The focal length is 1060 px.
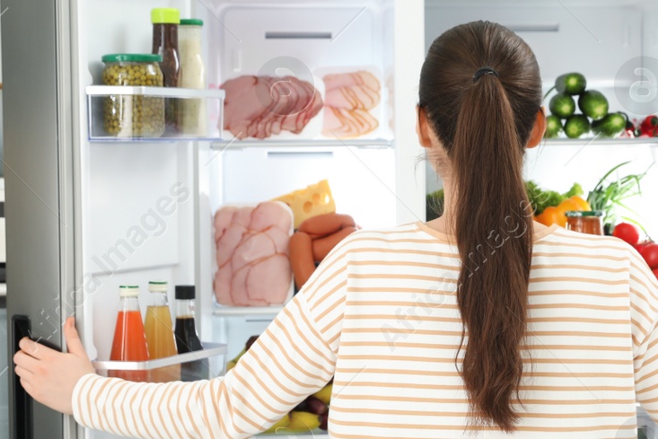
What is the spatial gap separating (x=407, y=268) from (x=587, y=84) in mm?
1261

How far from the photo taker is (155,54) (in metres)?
1.71

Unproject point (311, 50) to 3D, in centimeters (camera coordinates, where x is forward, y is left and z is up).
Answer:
(226, 3, 35)

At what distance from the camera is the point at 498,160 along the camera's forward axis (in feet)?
3.67

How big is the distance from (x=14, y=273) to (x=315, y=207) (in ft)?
2.37

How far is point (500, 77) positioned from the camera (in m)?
1.15

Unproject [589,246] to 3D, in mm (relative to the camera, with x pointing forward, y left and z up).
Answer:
(1160, -290, -30)

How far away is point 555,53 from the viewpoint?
2.27m

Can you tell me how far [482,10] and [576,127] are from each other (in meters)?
0.36

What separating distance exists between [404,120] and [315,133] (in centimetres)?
27

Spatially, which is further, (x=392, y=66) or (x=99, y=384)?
(x=392, y=66)

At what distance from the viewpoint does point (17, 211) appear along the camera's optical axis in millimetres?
1556

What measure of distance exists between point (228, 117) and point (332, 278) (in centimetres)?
94

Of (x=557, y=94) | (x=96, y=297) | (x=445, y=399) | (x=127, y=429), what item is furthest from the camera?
(x=557, y=94)

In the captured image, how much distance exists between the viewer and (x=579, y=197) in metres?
2.08

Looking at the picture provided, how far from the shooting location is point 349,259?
3.87 feet

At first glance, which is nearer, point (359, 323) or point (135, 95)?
point (359, 323)

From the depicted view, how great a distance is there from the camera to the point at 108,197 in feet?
5.68

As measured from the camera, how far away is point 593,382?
3.72 feet

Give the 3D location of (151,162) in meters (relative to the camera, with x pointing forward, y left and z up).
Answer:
(1.86, 0.30, 0.10)

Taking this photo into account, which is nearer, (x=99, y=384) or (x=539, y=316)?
(x=539, y=316)

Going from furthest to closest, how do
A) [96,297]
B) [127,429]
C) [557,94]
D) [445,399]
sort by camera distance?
[557,94] → [96,297] → [127,429] → [445,399]

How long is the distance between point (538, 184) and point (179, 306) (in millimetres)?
880
